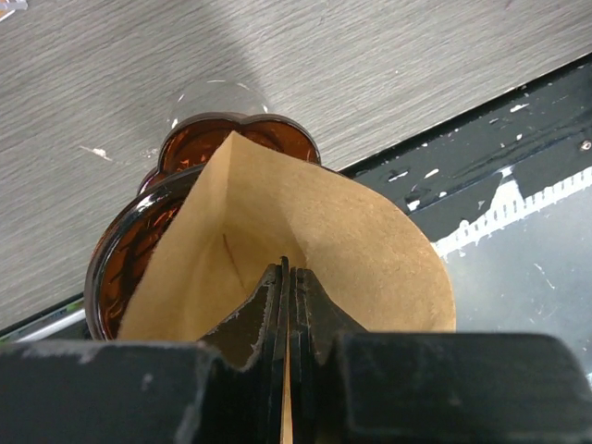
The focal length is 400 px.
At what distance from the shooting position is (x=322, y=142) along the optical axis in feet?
1.09

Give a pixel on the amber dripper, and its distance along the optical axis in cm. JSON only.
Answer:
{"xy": [124, 251], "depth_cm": 13.5}

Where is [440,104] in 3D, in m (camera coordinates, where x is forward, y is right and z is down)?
(0.339, 0.124, -0.100)

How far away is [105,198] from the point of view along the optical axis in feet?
1.05

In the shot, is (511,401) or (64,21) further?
(64,21)

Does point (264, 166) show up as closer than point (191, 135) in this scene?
Yes

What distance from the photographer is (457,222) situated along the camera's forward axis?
0.40 meters

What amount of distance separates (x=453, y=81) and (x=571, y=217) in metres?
0.22

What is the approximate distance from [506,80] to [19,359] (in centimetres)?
39.2

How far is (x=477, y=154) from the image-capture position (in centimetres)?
36.9

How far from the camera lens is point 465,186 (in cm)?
38.0

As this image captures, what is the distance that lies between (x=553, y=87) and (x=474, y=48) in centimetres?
9.2

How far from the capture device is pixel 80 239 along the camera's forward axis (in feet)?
1.08

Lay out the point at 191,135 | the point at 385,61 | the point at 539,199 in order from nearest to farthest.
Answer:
1. the point at 191,135
2. the point at 385,61
3. the point at 539,199

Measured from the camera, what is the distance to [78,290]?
35.3 cm

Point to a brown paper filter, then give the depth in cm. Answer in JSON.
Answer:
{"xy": [314, 240], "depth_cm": 13.3}

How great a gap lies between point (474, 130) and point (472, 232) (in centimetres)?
10.8

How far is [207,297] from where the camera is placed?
0.14 meters

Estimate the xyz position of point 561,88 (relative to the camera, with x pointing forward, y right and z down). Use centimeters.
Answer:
(35.4, 23.8, -12.0)
